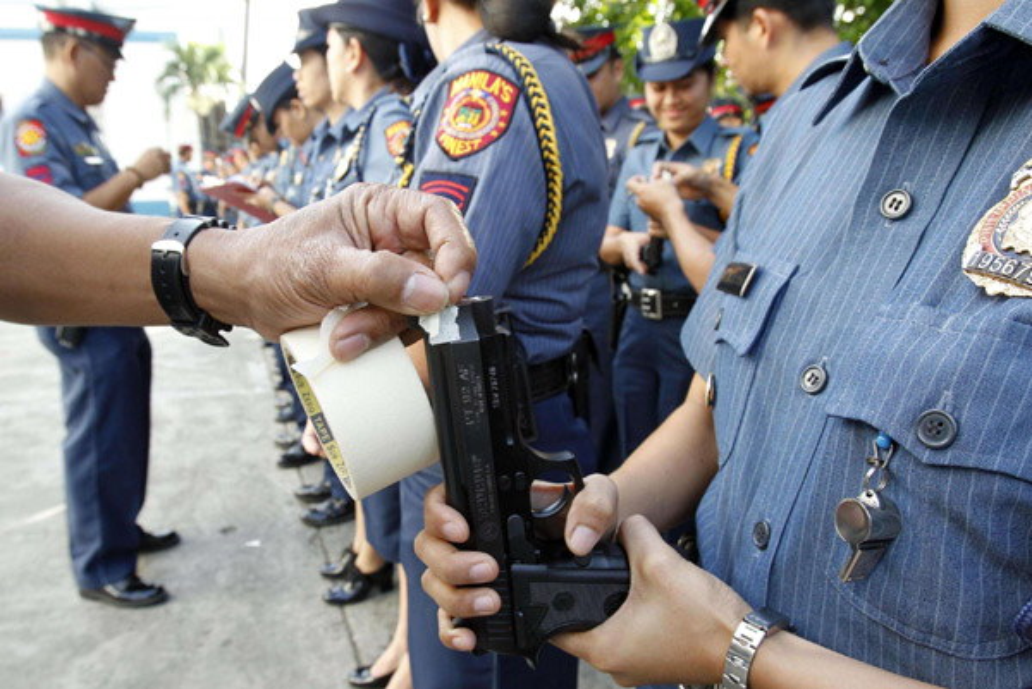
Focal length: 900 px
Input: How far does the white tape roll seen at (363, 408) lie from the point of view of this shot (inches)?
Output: The depth is 19 inches.
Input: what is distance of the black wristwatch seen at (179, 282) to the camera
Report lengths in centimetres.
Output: It's roughly 55 centimetres from the lens.
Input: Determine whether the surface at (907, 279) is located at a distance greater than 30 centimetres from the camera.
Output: Yes.
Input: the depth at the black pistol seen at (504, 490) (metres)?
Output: 0.50 metres from the camera.
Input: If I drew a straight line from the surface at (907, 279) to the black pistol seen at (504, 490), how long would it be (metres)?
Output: Around 0.24 metres, point to point.
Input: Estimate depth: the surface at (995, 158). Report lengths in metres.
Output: Depth: 0.43 metres.
